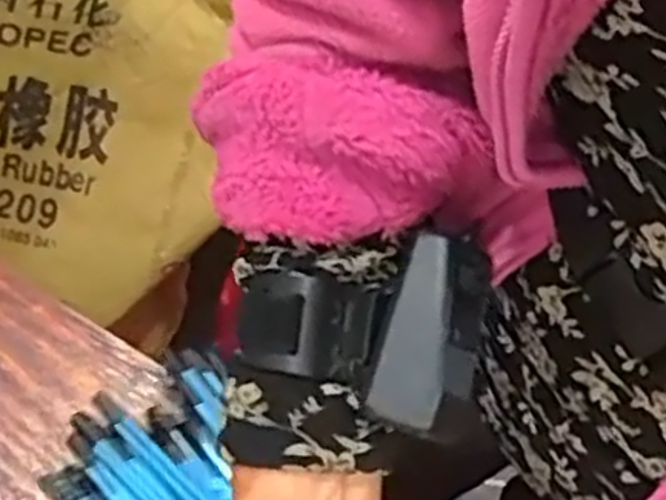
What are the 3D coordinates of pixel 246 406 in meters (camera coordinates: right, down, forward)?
(-0.031, 0.056, 0.345)

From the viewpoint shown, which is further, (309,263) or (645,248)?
(309,263)

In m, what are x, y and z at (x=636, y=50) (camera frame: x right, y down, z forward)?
(0.077, -0.051, 0.248)

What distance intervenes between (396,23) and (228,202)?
3.61 inches

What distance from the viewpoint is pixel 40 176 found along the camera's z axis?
1187 millimetres

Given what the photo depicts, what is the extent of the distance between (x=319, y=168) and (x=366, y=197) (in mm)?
20

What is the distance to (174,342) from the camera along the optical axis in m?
1.414

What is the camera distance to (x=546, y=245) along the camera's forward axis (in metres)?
0.367

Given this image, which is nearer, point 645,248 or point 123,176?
point 645,248

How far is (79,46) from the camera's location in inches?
44.59

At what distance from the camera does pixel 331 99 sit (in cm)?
32.3

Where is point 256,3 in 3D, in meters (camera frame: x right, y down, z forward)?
(-0.028, -0.090, 0.344)

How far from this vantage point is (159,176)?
1187 mm

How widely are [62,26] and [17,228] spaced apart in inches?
10.59

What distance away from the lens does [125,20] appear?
1.132 meters

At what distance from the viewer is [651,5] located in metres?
0.230

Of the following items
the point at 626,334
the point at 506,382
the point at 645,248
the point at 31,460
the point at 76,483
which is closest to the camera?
the point at 645,248

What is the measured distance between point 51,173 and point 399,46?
37.10 inches

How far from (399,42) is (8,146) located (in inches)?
37.46

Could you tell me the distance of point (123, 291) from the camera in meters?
1.187

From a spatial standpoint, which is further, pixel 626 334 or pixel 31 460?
pixel 31 460

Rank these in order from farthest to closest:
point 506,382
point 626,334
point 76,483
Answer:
1. point 76,483
2. point 506,382
3. point 626,334

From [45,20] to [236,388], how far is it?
34.11 inches
